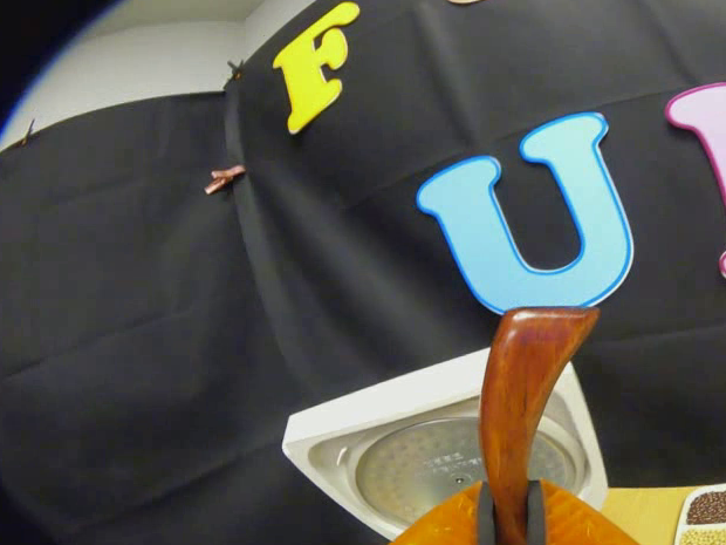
the depth at point (424, 325)? No need to be exact. Reply in plain English.
0.64 m.
the depth at the spoon handle at (520, 402)? No need to be exact. Reply in plain English.
0.09 m.
the depth at point (636, 198)? No need to be exact. Reply in plain English.
0.38 m.
the depth at point (192, 333)? No need to be exact. Reply in plain English.
0.88 m.
the depth at point (672, 295)? No need to be exact. Reply in plain English.
0.36 m.
